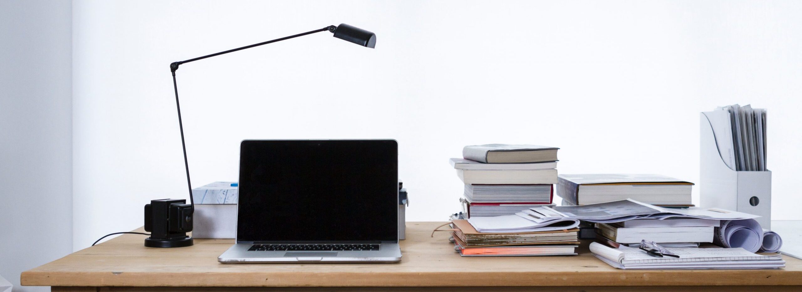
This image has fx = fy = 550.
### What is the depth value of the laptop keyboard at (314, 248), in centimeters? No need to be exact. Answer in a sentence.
Seen from the camera, the laptop keyboard at (314, 248) lies at a depth of 116 centimeters.

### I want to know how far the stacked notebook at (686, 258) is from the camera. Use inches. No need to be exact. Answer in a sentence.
The stacked notebook at (686, 258) appears at a camera distance of 41 inches.

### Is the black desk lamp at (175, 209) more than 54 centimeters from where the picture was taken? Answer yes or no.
Yes.

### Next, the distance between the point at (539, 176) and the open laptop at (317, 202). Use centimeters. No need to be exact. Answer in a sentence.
Measured in 3D, the distance from the point at (539, 176) to the open laptop at (317, 202) is 52 centimeters.

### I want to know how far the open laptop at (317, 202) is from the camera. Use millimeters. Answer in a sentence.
The estimated depth of the open laptop at (317, 202) from the camera is 1233 millimeters.

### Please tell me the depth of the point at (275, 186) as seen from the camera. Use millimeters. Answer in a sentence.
The point at (275, 186) sits 1240 millimeters from the camera.

